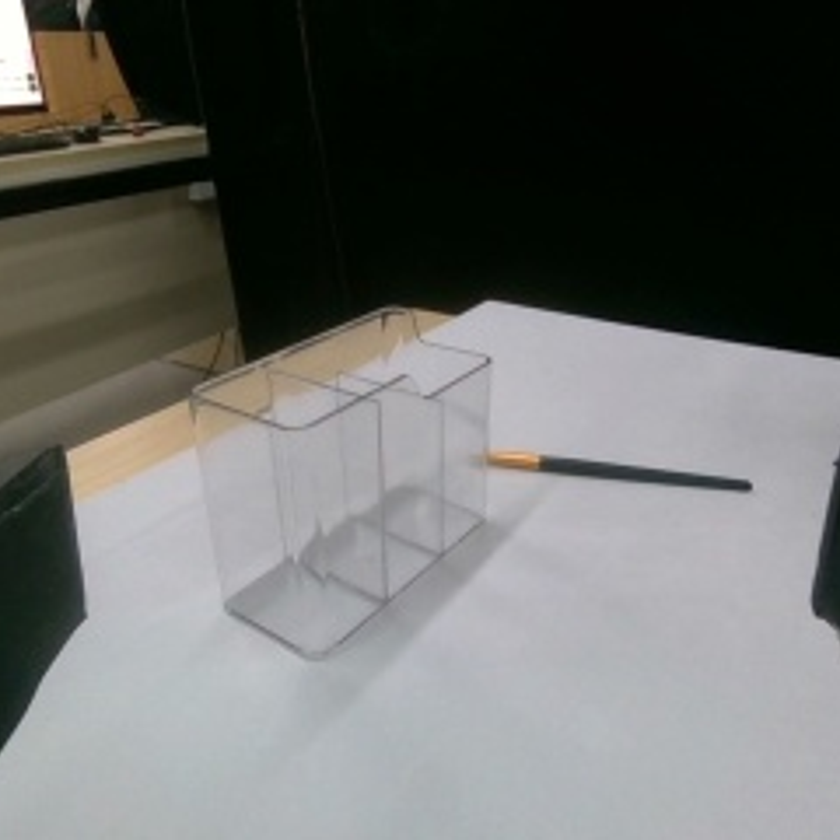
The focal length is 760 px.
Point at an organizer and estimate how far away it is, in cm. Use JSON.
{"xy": [341, 428], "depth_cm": 26.4}
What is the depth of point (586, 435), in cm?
45.1
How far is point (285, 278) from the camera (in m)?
1.490
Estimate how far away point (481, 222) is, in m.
1.215
